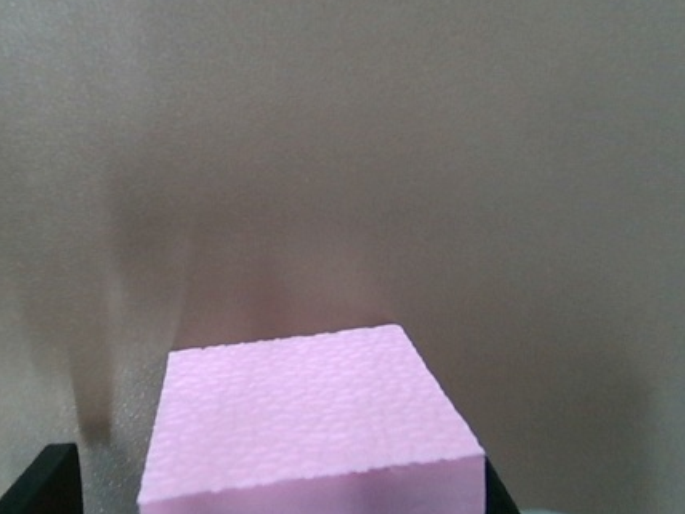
[INFO] how much farther pixel (495,385) is than the pink cube near (309,481): 71mm
[INFO] pixel (250,216)–the pink cube near (309,481) distance: 69mm
[INFO] distance from camera to pixel (282,265): 156mm
[INFO] pixel (20,332) distance from lens: 149mm
[INFO] camera range to pixel (445,410): 122mm
[INFO] pixel (672,136) vs pixel (15,87) closest: pixel (15,87)
